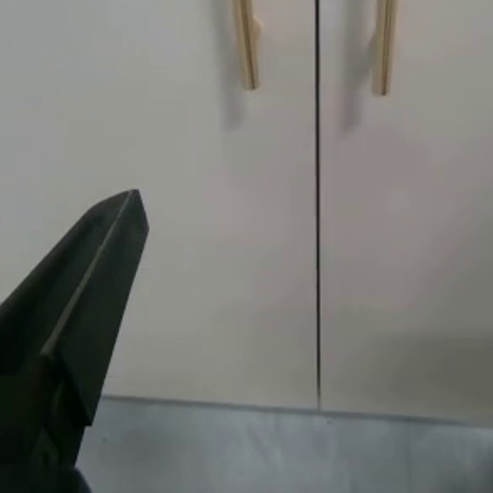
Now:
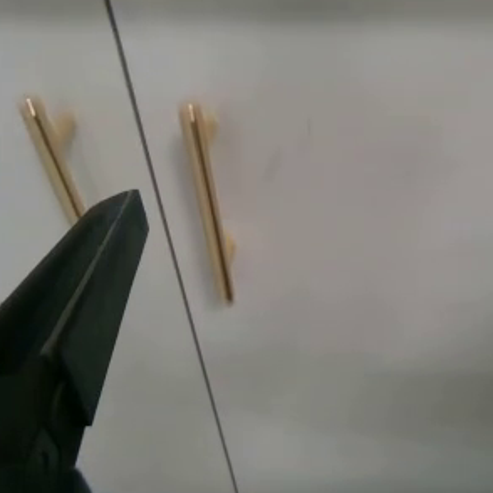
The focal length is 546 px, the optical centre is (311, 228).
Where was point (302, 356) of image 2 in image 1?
[441, 190]
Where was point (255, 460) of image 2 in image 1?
[346, 355]
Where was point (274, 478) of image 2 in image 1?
[358, 383]
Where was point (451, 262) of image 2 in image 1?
out of view
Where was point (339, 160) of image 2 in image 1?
out of view
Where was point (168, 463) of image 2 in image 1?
[250, 360]
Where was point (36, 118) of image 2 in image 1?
out of view
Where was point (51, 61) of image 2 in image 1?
out of view
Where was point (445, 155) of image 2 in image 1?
out of view
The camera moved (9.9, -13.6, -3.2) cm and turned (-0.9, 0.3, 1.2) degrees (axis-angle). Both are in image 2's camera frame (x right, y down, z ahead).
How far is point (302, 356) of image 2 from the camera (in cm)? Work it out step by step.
In image 1: (441, 190)
Lens distortion: small
With the camera's turn undone = (441, 190) rotated by (0.9, -0.3, -1.2) degrees = (437, 179)
Shift in y = 179 - 356 = -177 px
Pixels from centre = 179 - 228 = -49 px
Depth = (focal length × move down - pixels from centre × move ahead) / shift = (546 × (-13.6) - (-49) × (-3.2)) / (-177) = (-7425.6 - 156.8) / (-177) = -7582.4 / (-177) = 42.8 cm
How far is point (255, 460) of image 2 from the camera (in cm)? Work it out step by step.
In image 1: (346, 355)
Lens distortion: small
With the camera's turn undone = (346, 355) rotated by (0.9, -0.3, -1.2) degrees = (346, 345)
Shift in y = 345 - 460 = -115 px
Pixels from centre = 345 - 228 = 117 px
Depth = (focal length × move down - pixels from centre × move ahead) / shift = (546 × (-13.6) - 117 × (-3.2)) / (-115) = (-7425.6 - (-374.4)) / (-115) = -7051.2 / (-115) = 61.3 cm
